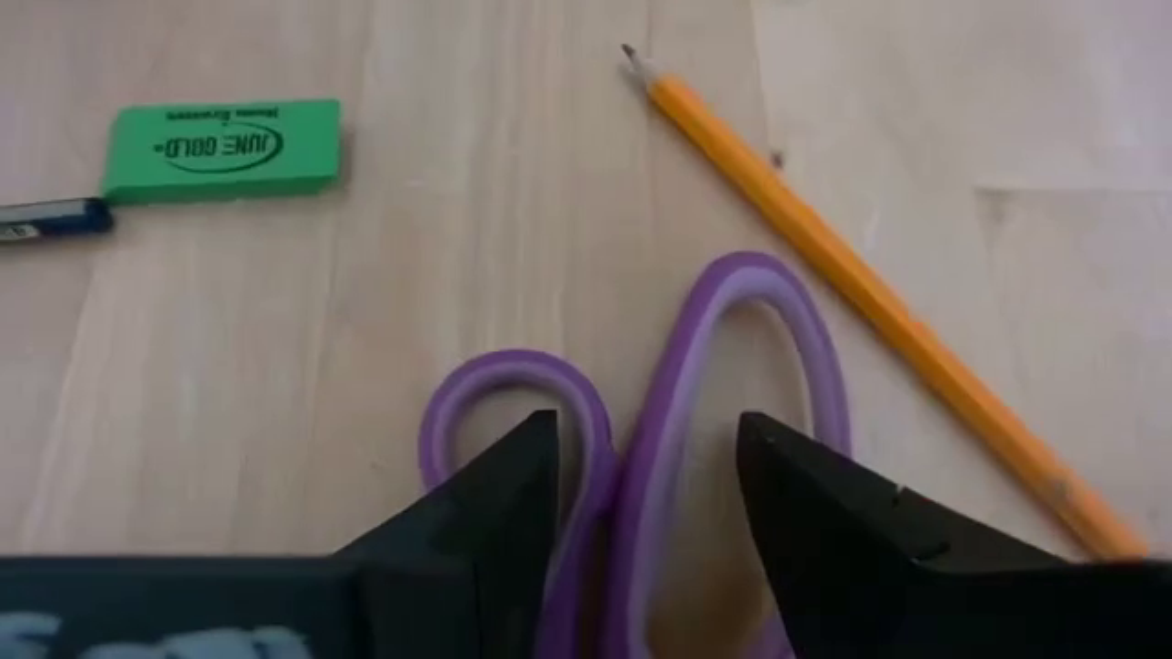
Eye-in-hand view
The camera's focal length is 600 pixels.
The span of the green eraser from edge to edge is 2.0 centimeters.
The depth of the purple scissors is 11.6 centimeters.
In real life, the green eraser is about 4.5 centimeters long.
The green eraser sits 12.1 centimeters from the camera.
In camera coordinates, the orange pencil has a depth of 11.2 centimeters.
